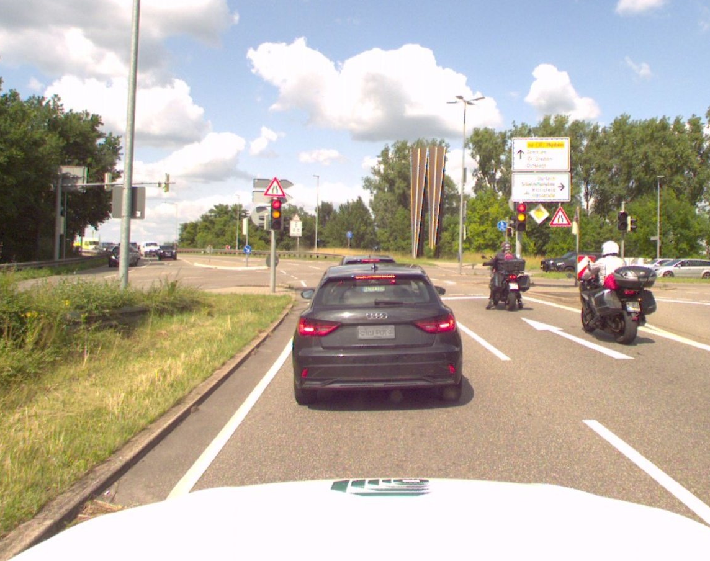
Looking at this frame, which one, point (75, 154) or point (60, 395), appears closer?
point (60, 395)

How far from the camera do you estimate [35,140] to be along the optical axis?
3717cm

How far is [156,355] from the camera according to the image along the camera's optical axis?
26.0 ft

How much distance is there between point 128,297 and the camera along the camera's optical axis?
10.2m

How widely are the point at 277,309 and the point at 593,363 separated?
8.49 m

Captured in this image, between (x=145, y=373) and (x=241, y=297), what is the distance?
11524 millimetres

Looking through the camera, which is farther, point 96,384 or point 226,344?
point 226,344

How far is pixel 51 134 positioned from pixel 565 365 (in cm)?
4293

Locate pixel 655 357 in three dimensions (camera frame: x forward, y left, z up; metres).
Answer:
(8.43, -4.24, -1.05)

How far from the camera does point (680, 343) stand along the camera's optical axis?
31.8 feet

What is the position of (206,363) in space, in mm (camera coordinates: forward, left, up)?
(7720, 1865, -1023)

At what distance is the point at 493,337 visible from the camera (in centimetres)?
1036

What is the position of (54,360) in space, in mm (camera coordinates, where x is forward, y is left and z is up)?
(7001, 3404, -889)

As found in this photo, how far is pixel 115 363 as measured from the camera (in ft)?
24.3

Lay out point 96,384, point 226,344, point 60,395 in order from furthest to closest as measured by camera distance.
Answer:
point 226,344 > point 96,384 > point 60,395

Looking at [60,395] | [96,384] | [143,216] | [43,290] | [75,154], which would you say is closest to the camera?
[60,395]

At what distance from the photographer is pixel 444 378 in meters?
5.79

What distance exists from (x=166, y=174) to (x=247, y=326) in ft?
100.0

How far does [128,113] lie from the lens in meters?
11.0

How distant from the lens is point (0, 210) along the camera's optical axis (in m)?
37.2

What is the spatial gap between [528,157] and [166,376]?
19.3 meters

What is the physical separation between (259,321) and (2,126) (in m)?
27.4

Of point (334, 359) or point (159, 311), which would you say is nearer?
point (334, 359)
